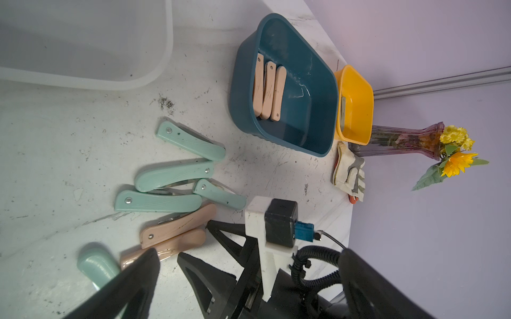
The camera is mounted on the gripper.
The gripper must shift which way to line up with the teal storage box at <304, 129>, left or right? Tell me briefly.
The teal storage box at <304, 129>? right.
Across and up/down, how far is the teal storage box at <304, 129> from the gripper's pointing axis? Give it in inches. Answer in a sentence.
Shift 4.8 inches to the right and 1.8 inches down.
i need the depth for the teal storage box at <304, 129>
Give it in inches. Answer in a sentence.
It's roughly 16.3 inches from the lens.
